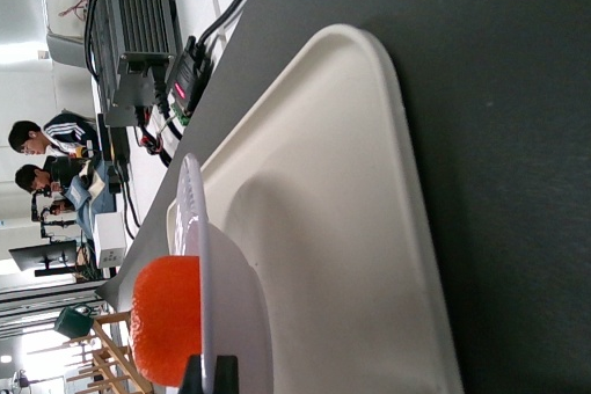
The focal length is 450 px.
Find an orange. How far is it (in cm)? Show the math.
Position in the image: (165, 318)
Edge pixels: (166, 256), (166, 385)
Apparent span = 385 - 256 = 129 px
True span ≈ 6.2 cm
Depth = focal length × true span / apparent span = 450 × 6.2 / 129 = 21.6 cm
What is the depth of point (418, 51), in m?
0.14
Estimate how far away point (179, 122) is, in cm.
46.8
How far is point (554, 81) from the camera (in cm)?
10.6
